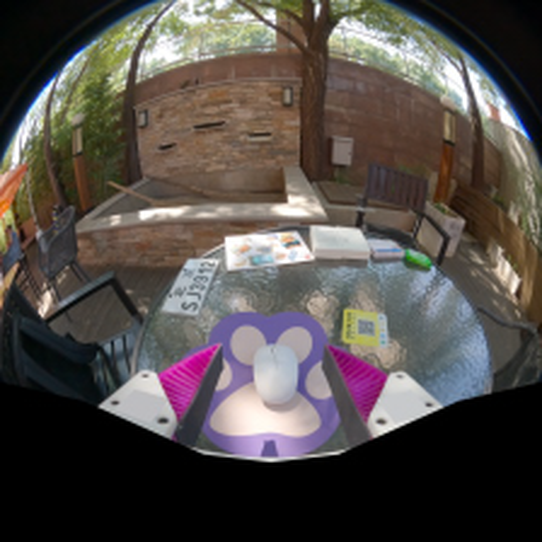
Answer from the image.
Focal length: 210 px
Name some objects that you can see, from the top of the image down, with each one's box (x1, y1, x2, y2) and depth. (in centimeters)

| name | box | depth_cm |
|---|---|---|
| white electrical box | [331, 136, 353, 165] | 262.8 |
| black patio chair | [356, 165, 450, 266] | 118.5 |
| white box | [310, 225, 370, 261] | 52.1 |
| colorful paper booklet | [225, 232, 315, 271] | 54.8 |
| green object | [404, 249, 433, 269] | 49.5 |
| white license plate | [162, 259, 218, 317] | 44.0 |
| yellow QR code card | [341, 310, 387, 346] | 35.0 |
| purple paw mouse pad | [186, 312, 339, 457] | 22.4 |
| white computer mouse | [254, 344, 298, 404] | 25.4 |

